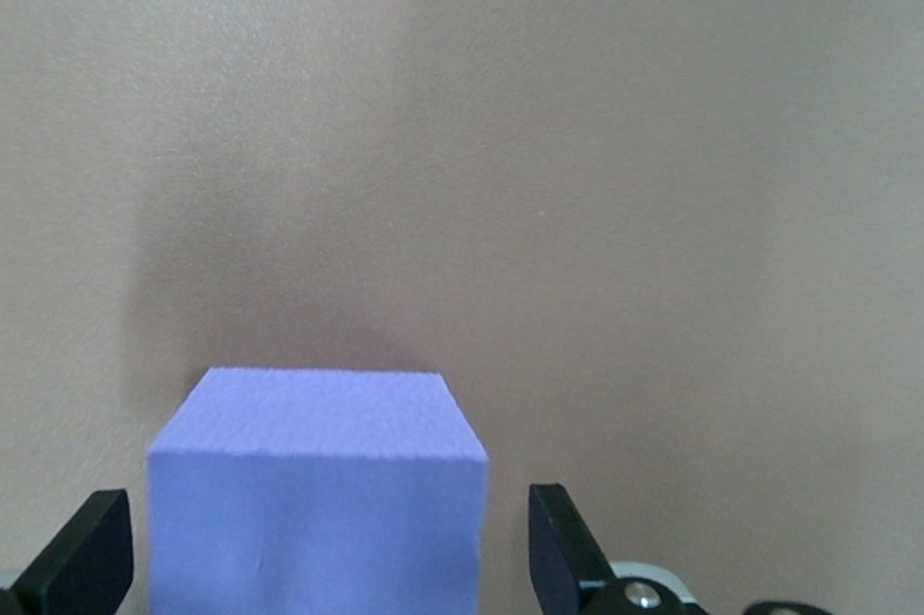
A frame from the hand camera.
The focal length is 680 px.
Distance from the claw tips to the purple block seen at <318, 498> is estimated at 0.047 meters.
